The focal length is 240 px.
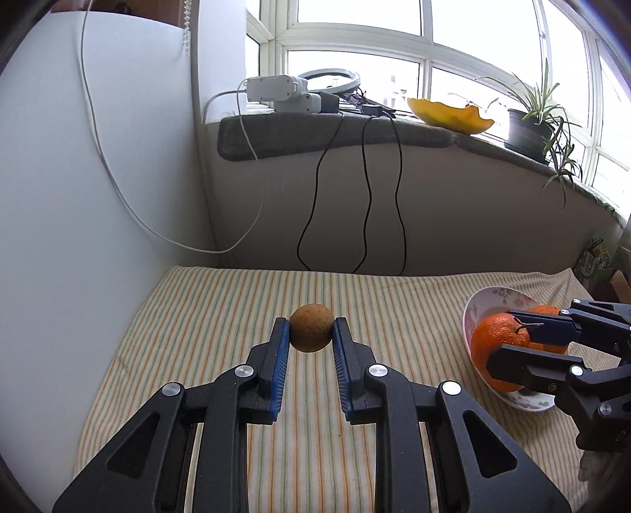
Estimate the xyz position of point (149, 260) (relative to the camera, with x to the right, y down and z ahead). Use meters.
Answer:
(-0.228, -0.003, 0.288)

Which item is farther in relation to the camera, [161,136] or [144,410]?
[161,136]

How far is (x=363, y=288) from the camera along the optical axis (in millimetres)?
299

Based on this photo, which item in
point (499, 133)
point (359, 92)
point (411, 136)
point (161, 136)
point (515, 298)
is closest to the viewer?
point (515, 298)

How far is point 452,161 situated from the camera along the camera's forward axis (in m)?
0.368

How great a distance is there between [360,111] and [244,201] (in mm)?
302

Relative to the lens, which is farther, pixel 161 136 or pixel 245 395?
pixel 161 136

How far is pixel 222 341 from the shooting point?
23.4 centimetres

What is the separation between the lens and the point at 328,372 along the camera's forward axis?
21.0cm

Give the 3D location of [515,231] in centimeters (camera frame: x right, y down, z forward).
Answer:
(50.5, -7.7, 43.7)

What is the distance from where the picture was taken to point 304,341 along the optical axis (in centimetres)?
11.6

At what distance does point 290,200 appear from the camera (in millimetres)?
422

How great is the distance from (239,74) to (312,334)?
2.145 feet

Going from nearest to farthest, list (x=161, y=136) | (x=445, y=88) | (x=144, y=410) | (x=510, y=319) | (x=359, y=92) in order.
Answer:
1. (x=144, y=410)
2. (x=510, y=319)
3. (x=161, y=136)
4. (x=359, y=92)
5. (x=445, y=88)

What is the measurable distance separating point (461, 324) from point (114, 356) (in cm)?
41.8

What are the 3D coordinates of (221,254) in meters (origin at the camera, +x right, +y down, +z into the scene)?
(-0.199, -0.017, 0.514)

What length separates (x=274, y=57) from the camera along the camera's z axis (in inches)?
30.98

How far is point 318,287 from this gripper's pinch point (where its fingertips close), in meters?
0.169

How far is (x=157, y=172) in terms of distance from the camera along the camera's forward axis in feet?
0.927

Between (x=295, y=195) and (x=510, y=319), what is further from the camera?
(x=295, y=195)

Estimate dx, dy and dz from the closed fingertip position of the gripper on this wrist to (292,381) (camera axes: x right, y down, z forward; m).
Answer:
(-0.017, 0.075, 0.072)

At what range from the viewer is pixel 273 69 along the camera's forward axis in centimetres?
82.3

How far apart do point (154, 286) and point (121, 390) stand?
166 mm

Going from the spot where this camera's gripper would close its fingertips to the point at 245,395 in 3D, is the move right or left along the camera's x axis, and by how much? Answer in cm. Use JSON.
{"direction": "left", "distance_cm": 2.2}

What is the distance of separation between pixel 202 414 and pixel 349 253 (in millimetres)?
436

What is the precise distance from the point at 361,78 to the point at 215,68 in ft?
2.710

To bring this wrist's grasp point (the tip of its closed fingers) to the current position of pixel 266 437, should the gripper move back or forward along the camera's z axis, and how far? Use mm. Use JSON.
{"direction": "forward", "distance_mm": 27}
